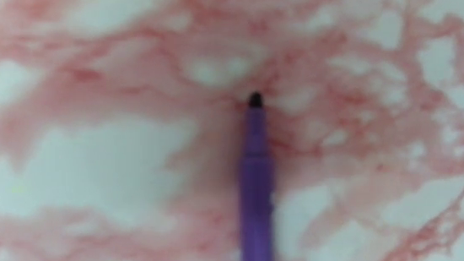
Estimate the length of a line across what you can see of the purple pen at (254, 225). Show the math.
True span ≈ 1.3 cm
Endpoints: (240, 225), (273, 225)
Span in the image = 273 − 240 = 33 px
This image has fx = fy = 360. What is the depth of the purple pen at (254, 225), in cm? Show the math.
Depth = focal length × true span ÷ span in the image = 360 × 1.3 ÷ 33 = 14.2 cm
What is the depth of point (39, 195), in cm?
13.4
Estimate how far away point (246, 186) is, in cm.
13.7
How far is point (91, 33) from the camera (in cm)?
14.0
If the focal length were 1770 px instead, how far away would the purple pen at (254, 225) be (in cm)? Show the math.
Depth = focal length × true span ÷ span in the image = 1770 × 1.3 ÷ 33 = 69.7 cm
